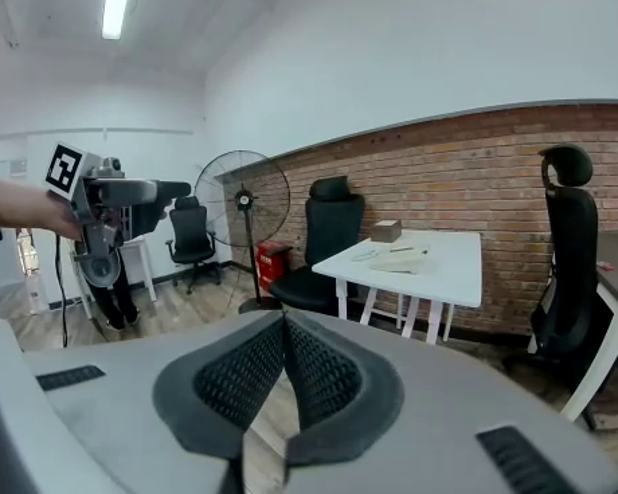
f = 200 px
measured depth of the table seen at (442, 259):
0.79 meters
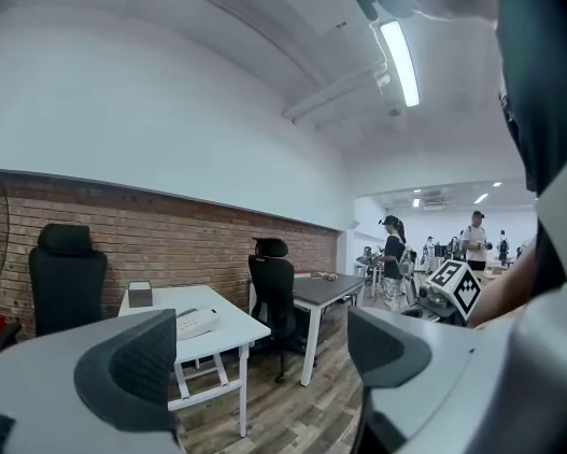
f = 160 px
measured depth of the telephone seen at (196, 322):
0.54 meters
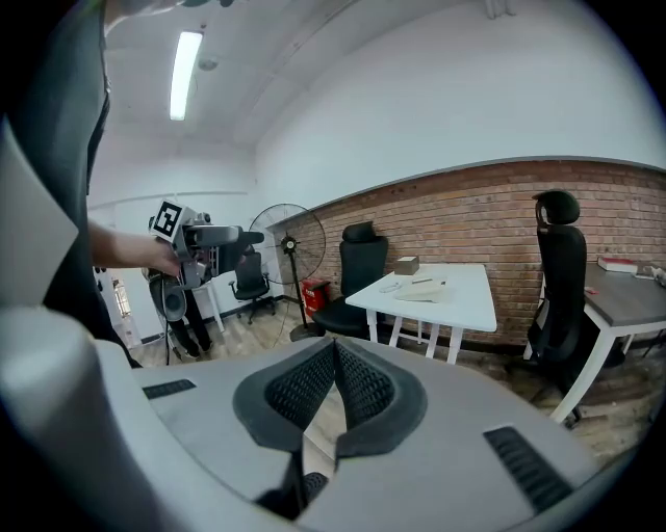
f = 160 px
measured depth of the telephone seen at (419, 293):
0.59 meters
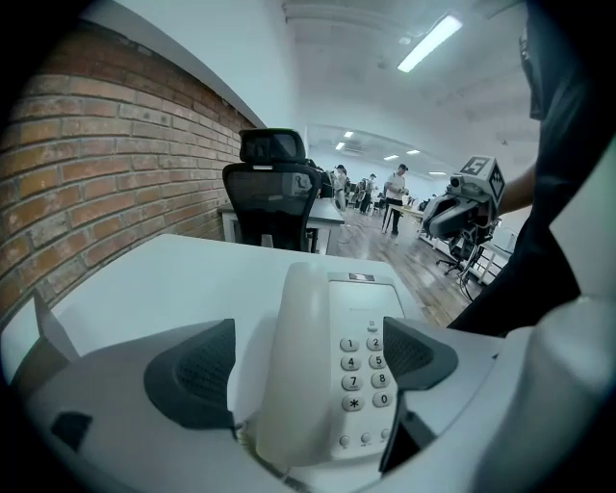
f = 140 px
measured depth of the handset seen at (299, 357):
0.10 meters
